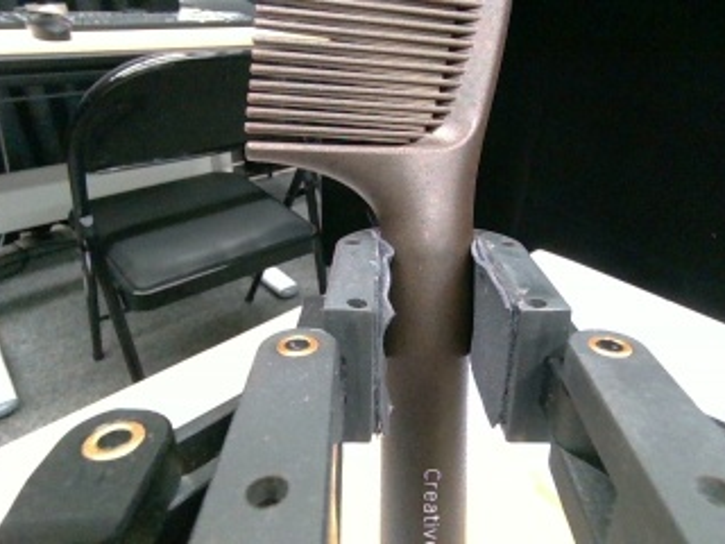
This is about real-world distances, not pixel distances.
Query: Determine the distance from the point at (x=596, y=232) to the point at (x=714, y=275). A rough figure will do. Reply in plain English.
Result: approx 0.20 meters
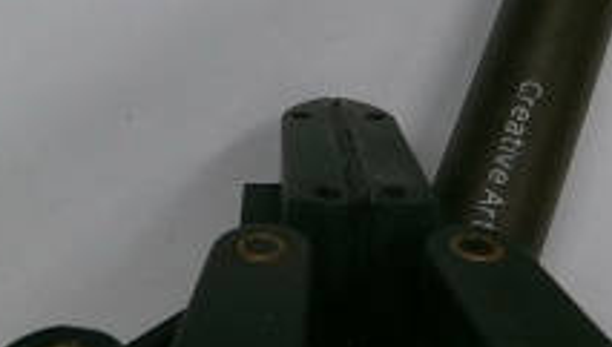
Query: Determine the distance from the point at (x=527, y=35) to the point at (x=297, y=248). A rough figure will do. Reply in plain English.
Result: approx 0.06 meters
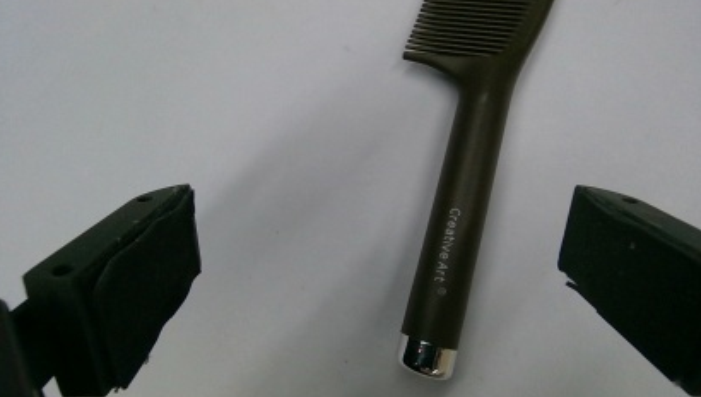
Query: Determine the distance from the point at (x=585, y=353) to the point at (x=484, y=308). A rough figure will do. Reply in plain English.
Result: approx 0.04 meters
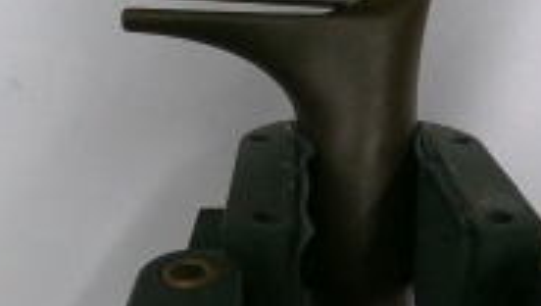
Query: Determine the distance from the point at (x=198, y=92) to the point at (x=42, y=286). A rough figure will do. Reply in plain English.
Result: approx 0.05 meters
